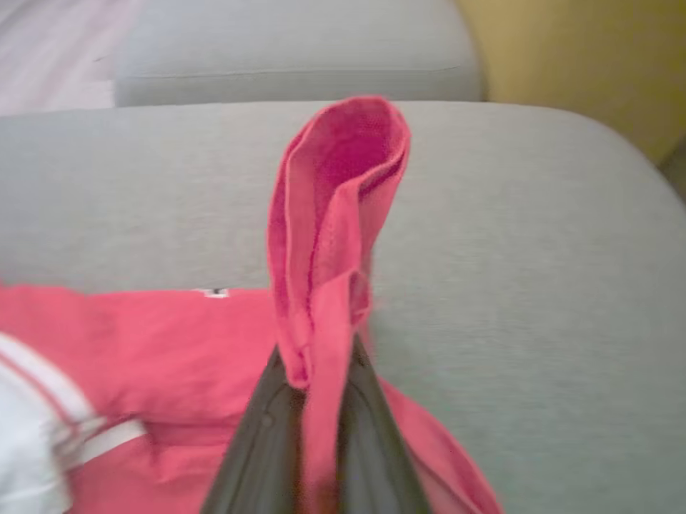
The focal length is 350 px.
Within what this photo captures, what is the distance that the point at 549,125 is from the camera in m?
0.38

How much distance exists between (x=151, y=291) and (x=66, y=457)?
98 millimetres

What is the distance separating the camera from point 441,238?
26.4 cm

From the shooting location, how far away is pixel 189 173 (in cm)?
28.9

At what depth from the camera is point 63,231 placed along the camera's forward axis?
0.25m

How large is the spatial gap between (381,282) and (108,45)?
151.9 centimetres

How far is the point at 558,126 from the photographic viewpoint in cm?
37.6

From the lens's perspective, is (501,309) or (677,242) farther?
(677,242)

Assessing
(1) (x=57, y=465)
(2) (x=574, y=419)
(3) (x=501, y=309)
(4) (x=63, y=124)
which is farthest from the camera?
(4) (x=63, y=124)

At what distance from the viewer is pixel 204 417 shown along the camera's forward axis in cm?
17.0

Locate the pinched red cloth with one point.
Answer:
(341, 185)

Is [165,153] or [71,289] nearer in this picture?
[71,289]

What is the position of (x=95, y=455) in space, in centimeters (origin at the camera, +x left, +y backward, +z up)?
(12.4, -15.6, -9.9)

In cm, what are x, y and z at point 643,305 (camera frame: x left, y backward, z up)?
(-20.4, -24.7, -3.3)

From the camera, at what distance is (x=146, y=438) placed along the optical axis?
165 millimetres

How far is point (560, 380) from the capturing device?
21.1cm

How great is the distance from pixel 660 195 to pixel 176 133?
0.44m

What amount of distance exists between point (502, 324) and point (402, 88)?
39.0cm
